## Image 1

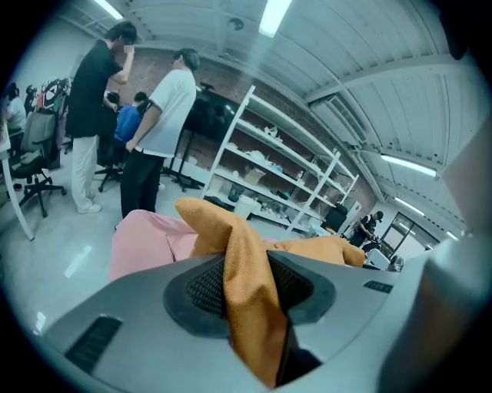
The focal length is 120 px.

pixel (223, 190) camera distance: 2.12 metres
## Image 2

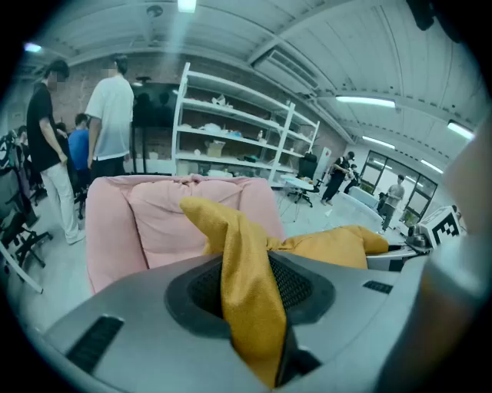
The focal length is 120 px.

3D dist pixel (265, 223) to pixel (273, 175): 2.24 metres
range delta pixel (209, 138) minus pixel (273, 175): -0.39 metres
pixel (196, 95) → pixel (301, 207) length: 3.08 metres
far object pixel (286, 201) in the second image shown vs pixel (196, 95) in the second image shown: pixel (286, 201) in the second image shown
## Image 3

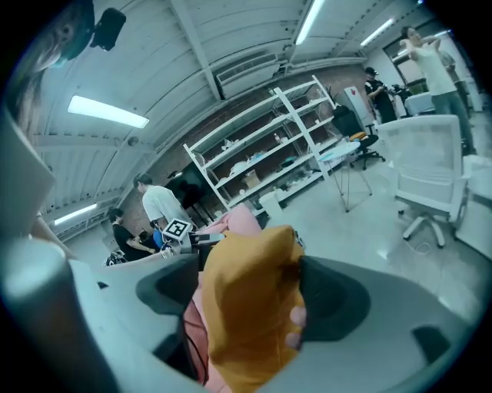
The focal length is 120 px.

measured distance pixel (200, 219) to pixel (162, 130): 2.32 metres
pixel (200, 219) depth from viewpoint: 2.69 metres
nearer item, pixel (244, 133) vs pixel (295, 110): pixel (295, 110)
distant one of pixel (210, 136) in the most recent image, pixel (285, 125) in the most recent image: pixel (285, 125) in the most recent image
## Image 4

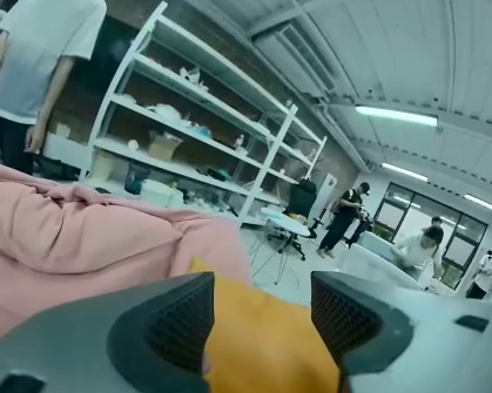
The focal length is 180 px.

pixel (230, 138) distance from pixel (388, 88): 2.48 metres
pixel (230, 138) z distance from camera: 2.60 metres
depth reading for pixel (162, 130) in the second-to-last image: 2.08 metres
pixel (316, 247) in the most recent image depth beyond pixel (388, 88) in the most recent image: 1.63 metres
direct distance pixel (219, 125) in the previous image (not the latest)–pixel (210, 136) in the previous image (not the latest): 0.74 metres
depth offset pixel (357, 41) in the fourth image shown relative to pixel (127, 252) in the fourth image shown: 1.15 metres
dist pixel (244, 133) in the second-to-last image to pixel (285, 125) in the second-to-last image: 0.97 metres
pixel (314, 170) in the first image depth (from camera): 2.23 metres
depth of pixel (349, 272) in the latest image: 0.92 metres
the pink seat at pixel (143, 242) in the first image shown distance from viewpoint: 0.16 metres
